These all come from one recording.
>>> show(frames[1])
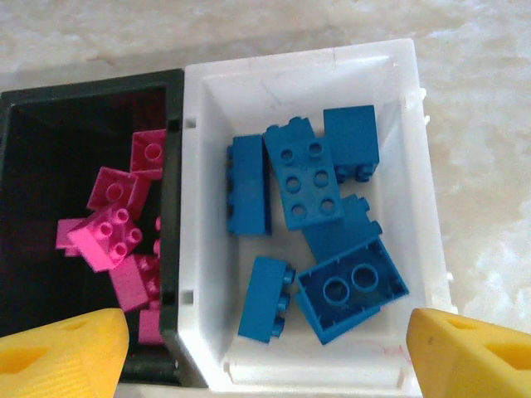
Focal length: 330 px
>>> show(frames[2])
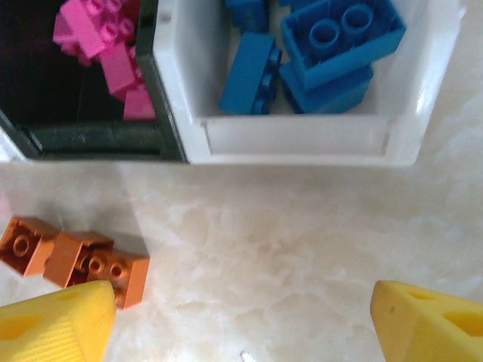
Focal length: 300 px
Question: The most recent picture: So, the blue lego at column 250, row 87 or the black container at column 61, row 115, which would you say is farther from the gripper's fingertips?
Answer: The black container

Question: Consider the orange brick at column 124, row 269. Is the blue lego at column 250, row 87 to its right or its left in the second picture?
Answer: Right

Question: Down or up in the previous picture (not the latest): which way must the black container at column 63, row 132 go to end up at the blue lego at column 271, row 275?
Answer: Down

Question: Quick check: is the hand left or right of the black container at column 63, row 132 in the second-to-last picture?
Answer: Right

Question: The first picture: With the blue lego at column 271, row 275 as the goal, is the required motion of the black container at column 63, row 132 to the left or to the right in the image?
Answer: Right

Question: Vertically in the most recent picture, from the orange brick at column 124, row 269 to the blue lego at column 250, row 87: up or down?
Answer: Up

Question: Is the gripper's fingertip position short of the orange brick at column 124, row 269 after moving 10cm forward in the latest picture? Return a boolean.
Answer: False

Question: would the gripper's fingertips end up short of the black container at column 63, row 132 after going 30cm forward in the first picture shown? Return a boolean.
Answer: False

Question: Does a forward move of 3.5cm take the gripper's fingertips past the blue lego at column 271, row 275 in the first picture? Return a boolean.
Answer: False

